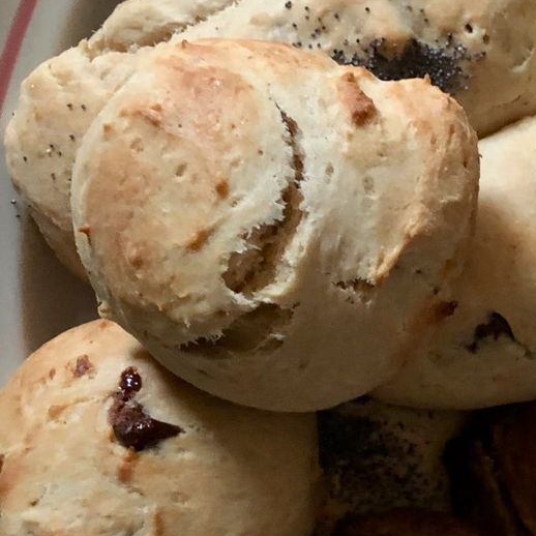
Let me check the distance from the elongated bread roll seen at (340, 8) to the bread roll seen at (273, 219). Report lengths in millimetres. 64 millimetres
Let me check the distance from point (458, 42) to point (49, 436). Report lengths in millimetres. 116 millimetres
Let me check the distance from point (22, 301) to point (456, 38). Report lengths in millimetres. 119 millimetres
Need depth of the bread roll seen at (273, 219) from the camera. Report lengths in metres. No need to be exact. 0.26 metres
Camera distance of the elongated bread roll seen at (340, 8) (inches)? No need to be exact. 12 inches
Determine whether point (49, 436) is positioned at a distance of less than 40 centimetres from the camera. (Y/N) Y
